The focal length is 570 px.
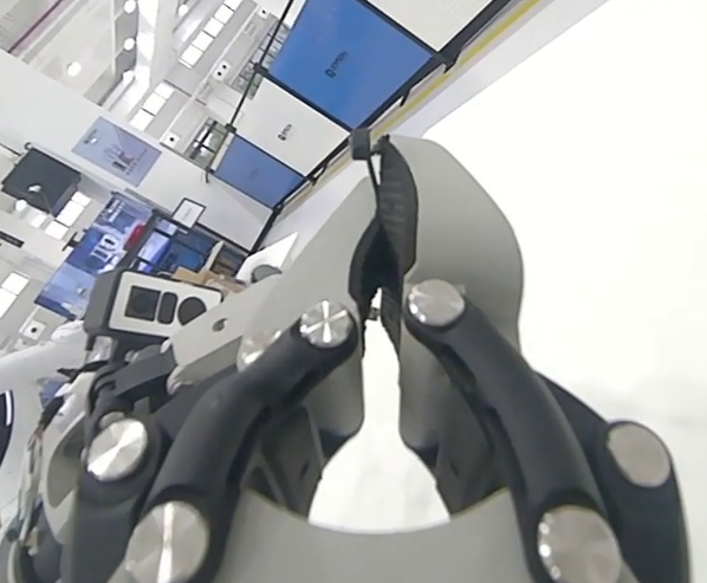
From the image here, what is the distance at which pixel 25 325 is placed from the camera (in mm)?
6859

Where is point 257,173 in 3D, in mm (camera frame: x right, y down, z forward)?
(-799, -1135, 4765)

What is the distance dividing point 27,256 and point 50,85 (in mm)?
2489

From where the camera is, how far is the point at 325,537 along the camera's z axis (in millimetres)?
76

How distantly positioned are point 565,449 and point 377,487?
357 millimetres

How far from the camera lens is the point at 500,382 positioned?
85 mm

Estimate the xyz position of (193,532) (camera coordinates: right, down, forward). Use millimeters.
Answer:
(-19, 28, 76)

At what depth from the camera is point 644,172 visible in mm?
298

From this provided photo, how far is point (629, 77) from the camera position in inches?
13.65

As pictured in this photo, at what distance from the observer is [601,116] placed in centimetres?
35.8

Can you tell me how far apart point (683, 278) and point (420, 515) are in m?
0.21

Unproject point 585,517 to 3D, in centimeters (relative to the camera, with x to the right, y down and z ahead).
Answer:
(3.0, 2.6, 7.1)

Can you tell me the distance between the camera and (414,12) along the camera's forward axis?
2598 mm

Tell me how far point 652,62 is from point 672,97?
1.97 inches

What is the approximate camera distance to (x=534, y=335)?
0.33 meters

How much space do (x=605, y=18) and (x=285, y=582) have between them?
492 mm

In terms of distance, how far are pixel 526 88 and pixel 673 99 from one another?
0.688ft

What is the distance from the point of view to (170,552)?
7.4 cm
